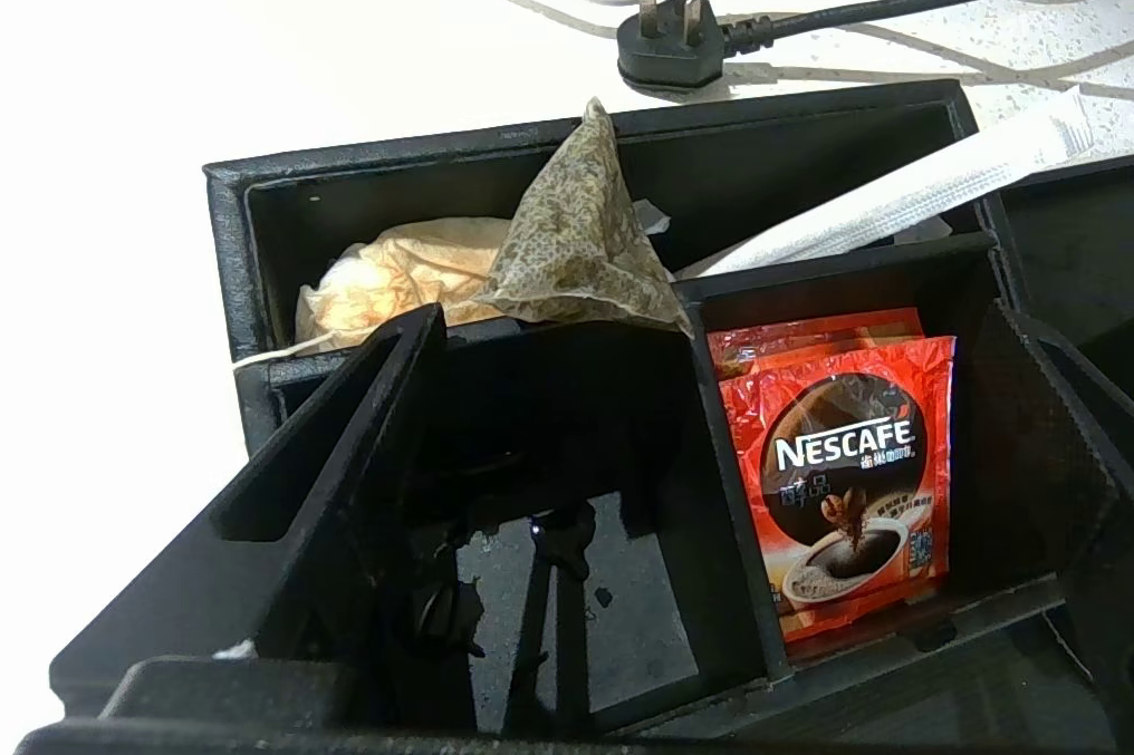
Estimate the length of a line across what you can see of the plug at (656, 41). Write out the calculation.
True span ≈ 3.8 cm
Edges: (619, 57), (715, 18)
Span in the image = √((715 - 619)² + (57 - 18)²) = 104 px
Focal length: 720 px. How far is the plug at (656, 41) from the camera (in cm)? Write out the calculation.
Depth = focal length · true span / span in the image = 720 · 3.8 / 104 = 26.3 cm
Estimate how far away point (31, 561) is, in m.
0.170
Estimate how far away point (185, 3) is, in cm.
24.5
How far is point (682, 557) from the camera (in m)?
0.175
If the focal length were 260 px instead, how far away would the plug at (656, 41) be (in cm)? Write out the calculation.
Depth = focal length · true span / span in the image = 260 · 3.8 / 104 = 9.5 cm
